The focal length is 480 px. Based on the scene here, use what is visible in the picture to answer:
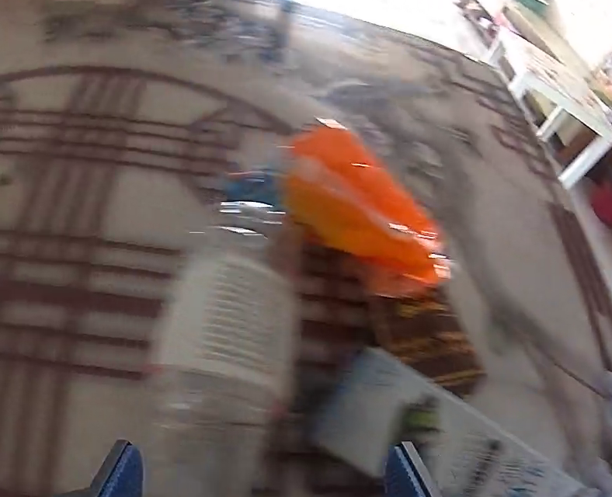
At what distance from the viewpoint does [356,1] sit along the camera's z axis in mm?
2684

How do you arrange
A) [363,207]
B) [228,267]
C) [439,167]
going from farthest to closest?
[439,167], [363,207], [228,267]

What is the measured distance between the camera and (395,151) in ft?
1.272

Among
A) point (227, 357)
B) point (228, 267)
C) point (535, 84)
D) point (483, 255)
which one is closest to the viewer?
point (227, 357)

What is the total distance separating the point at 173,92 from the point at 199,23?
134mm

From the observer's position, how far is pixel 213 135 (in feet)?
1.075

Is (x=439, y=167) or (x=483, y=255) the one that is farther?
(x=439, y=167)

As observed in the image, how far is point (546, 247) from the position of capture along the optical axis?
388mm

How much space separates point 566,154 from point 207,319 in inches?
102.60

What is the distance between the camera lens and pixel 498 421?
0.854ft

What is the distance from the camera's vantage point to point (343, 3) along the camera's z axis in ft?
8.507

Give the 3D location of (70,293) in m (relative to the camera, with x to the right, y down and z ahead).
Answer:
(-0.119, 0.020, 0.221)

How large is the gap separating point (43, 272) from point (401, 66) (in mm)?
430

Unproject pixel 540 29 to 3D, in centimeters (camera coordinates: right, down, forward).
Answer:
(158.3, -153.8, 271.1)

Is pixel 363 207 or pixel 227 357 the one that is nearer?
pixel 227 357

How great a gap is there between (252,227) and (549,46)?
119.87 inches

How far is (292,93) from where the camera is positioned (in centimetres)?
39.4

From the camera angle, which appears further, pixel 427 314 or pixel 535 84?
pixel 535 84

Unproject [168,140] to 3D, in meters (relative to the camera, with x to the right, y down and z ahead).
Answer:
(-0.091, -0.075, 0.311)

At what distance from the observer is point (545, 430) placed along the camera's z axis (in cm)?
26.8

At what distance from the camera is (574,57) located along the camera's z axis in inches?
102.18

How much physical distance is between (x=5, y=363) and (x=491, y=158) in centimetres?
43.7

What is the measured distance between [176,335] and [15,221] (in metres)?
0.142
